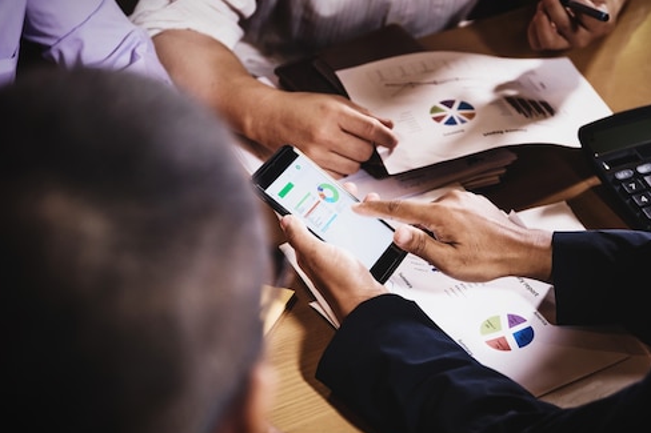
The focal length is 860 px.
Input: Need depth of the paper with graph located at (x=471, y=103) from the camera. Tell me briefly.
Output: Close to 82.6 cm.
Input: Depth to the pen located at (x=580, y=7), please. Answer in a sentence.
Output: I'd estimate 89.1 cm.
